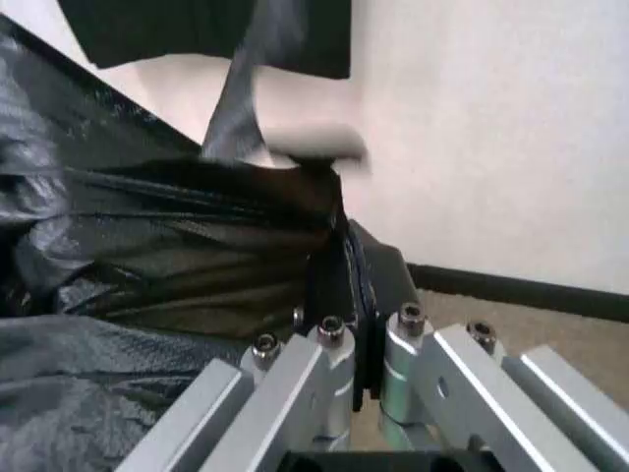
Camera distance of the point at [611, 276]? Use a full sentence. The z-distance from the camera to the point at [611, 276] is 497 millimeters.
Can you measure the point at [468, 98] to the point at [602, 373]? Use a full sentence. Going straight from the point at [468, 98] to the point at [602, 373] covers 437 millimeters.
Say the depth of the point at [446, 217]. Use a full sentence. Along the camera's viewing axis, the point at [446, 217] is 495 millimeters out.
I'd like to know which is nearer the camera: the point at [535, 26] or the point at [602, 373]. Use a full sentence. The nearer to the camera, of the point at [535, 26] and the point at [602, 373], is the point at [535, 26].
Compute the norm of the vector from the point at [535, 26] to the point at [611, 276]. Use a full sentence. Measured in 3D, the distance from the point at [535, 26] to the point at [611, 276] is 375 millimeters.
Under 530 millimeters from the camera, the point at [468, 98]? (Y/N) Y.
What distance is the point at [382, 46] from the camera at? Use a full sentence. The camera is separated from the point at [382, 46] by 355 millimeters.
